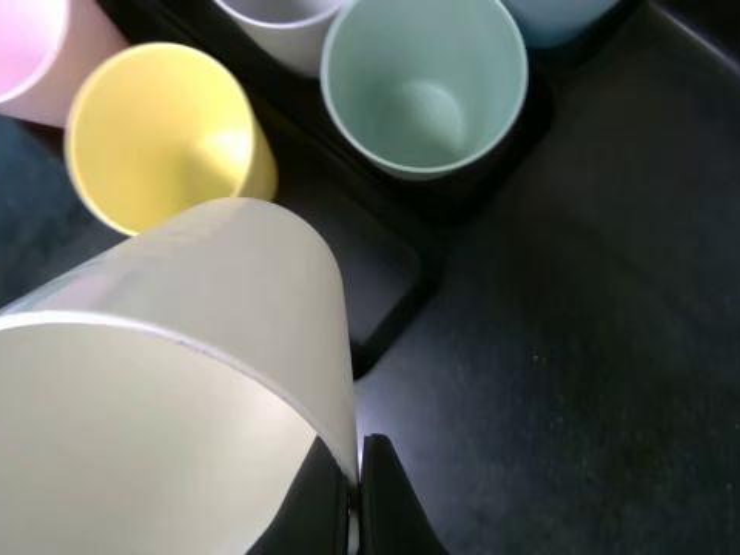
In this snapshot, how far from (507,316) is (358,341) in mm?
82

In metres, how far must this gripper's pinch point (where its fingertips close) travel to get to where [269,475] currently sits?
0.03

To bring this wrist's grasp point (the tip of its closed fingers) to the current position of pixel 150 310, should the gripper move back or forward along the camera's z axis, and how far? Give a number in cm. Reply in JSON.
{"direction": "back", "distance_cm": 2.8}

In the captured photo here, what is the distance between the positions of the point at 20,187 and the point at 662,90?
0.36 meters

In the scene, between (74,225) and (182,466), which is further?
(74,225)

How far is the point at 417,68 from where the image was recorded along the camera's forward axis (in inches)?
10.06

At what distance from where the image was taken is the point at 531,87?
0.896 ft

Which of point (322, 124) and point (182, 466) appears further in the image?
point (322, 124)

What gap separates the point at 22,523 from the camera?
0.304 ft

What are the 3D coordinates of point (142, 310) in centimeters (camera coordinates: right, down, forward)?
(-3.1, 0.5, 6.8)

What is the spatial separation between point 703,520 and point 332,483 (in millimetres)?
287

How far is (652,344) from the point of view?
273 mm

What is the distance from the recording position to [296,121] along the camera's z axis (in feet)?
0.91

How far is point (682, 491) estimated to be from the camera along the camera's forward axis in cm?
27.4

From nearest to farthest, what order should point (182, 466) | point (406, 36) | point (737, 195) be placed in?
point (182, 466) < point (406, 36) < point (737, 195)

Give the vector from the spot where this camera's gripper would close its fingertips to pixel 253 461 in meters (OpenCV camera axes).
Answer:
(-0.025, 0.009, 0.022)

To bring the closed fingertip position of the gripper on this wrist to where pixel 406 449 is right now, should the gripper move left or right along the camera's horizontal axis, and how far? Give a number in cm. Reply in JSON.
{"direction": "right", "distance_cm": 2.3}

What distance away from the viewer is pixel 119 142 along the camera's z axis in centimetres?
21.5

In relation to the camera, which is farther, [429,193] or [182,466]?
[429,193]

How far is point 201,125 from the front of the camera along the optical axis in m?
0.26

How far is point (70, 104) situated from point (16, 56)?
1.59 inches

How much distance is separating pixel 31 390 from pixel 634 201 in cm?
27.8

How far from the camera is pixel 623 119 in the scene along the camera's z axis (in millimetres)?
271

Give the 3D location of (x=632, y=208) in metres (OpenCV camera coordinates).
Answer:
(0.139, -0.036, 0.272)

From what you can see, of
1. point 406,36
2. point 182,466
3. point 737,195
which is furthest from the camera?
point 737,195

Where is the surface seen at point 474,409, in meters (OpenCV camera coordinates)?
(0.057, 0.072, 0.277)
